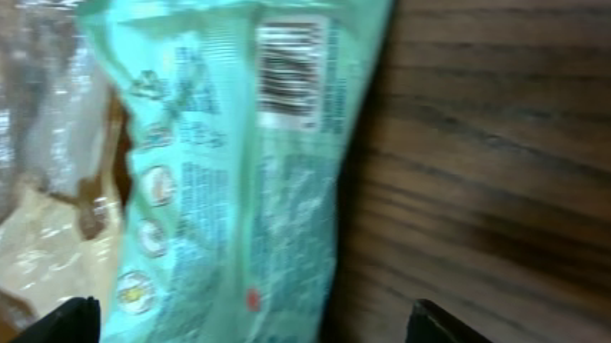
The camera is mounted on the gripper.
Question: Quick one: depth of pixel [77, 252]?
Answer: 17.8 centimeters

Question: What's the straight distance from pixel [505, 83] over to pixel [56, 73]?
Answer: 15.1 centimeters

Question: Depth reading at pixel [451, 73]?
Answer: 11.9 centimeters

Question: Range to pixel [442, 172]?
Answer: 12.3 centimeters

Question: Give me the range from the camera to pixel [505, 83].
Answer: 11.4 centimeters

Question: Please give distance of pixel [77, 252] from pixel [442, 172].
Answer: 14.1 centimeters

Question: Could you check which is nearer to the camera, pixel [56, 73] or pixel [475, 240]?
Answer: pixel [475, 240]

